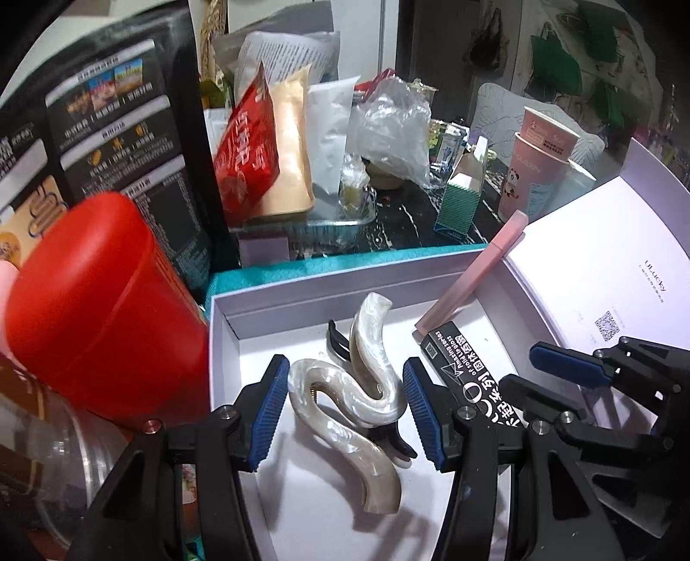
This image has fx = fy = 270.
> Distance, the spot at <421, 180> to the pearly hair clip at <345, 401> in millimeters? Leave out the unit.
235
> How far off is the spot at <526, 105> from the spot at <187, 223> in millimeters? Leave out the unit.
803
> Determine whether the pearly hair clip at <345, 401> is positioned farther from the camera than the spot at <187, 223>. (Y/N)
N.
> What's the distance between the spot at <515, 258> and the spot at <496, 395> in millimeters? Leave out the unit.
107
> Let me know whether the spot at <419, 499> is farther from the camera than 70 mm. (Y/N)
Y.
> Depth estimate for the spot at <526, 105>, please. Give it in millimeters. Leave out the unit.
444
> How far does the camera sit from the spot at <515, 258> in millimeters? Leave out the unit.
179
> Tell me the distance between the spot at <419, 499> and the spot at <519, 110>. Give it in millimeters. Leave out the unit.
823
